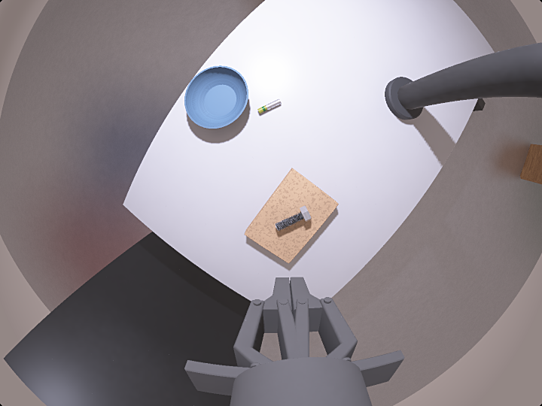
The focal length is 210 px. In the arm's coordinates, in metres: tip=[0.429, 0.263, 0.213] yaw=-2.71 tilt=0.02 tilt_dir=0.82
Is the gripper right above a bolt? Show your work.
Bolt: pixel (294, 219)
Going straight down, the gripper lands at: (283, 204)
Gap right in the image ≈ 0.020 m
Gap up in the image ≈ -0.021 m
Image right, in the arm's axes = (cos(yaw), sin(yaw)) = (cos(-2.71), sin(-2.71)) = (-0.908, -0.418)
Image up, in the arm's axes = (-sin(yaw), cos(yaw)) = (0.418, -0.908)
Move = gap right * image right + gap up * image up = 0.020 * (-0.908, -0.418) + (-0.021) * (0.418, -0.908) = (-0.027, 0.011) m
New position = tip + move = (0.429, 0.263) + (-0.027, 0.011) = (0.402, 0.274) m
Length of the move = sqrt((-0.027)^2 + 0.011^2) = 0.029 m
Lined up (within 0.02 m)? 0.029 >= 0.02, so no
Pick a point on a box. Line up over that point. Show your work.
Box: pixel (288, 207)
Going straight down, the gripper lands at: (283, 204)
Gap right in the image ≈ 0.010 m
Gap up in the image ≈ -0.005 m
Image right, in the arm's axes = (cos(yaw), sin(yaw)) = (cos(-2.71), sin(-2.71)) = (-0.908, -0.418)
Image up, in the arm's axes = (-sin(yaw), cos(yaw)) = (0.418, -0.908)
Move = gap right * image right + gap up * image up = 0.010 * (-0.908, -0.418) + (-0.005) * (0.418, -0.908) = (-0.011, 0.000) m
New position = tip + move = (0.429, 0.263) + (-0.011, 0.000) = (0.418, 0.263) m
Length of the move = sqrt((-0.011)^2 + 0.000^2) = 0.011 m
Already lined up (within 0.02 m)? 0.011 < 0.02, so yes
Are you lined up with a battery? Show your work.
Battery: pixel (269, 106)
Going straight down, the gripper lands at: (283, 204)
Gap right in the image ≈ -0.021 m
Gap up in the image ≈ 0.176 m
Image right, in the arm's axes = (cos(yaw), sin(yaw)) = (cos(-2.71), sin(-2.71)) = (-0.908, -0.418)
Image up, in the arm's axes = (-sin(yaw), cos(yaw)) = (0.418, -0.908)
Move = gap right * image right + gap up * image up = -0.021 * (-0.908, -0.418) + 0.176 * (0.418, -0.908) = (0.093, -0.151) m
New position = tip + move = (0.429, 0.263) + (0.093, -0.151) = (0.522, 0.112) m
Length of the move = sqrt(0.093^2 + (-0.151)^2) = 0.177 m
Lined up (within 0.02 m)? 0.177 >= 0.02, so no
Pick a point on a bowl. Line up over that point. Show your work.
Bowl: pixel (216, 97)
Going straight down, the gripper lands at: (283, 204)
Gap right in the image ≈ -0.121 m
Gap up in the image ≈ 0.202 m
Image right, in the arm's axes = (cos(yaw), sin(yaw)) = (cos(-2.71), sin(-2.71)) = (-0.908, -0.418)
Image up, in the arm's axes = (-sin(yaw), cos(yaw)) = (0.418, -0.908)
Move = gap right * image right + gap up * image up = -0.121 * (-0.908, -0.418) + 0.202 * (0.418, -0.908) = (0.194, -0.133) m
New position = tip + move = (0.429, 0.263) + (0.194, -0.133) = (0.623, 0.130) m
Length of the move = sqrt(0.194^2 + (-0.133)^2) = 0.235 m
Already lined up (within 0.02 m)? 0.235 >= 0.02, so no
